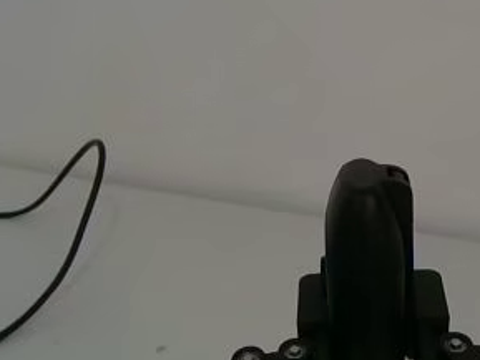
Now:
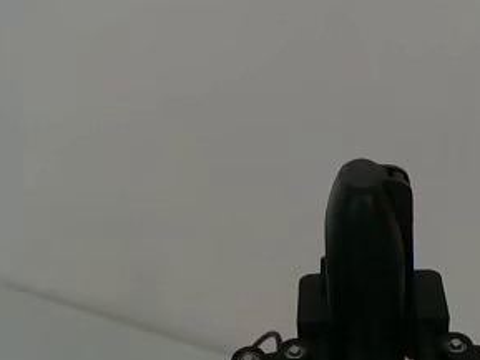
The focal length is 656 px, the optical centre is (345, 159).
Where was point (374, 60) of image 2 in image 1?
out of view
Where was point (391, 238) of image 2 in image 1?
on the gripper
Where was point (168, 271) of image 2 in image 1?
out of view
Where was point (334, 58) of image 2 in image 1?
out of view
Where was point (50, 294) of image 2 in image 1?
out of view
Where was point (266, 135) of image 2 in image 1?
out of view
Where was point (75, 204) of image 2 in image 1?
out of view
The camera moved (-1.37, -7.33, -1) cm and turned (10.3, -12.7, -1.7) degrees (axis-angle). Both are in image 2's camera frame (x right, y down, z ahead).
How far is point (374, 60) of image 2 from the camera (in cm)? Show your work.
Match in image 1: out of view, so can't triangulate
Depth ≈ 49.4 cm
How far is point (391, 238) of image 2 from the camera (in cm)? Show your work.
Match in image 1: it moves with the camera, so can't triangulate
Depth ≈ 14.9 cm
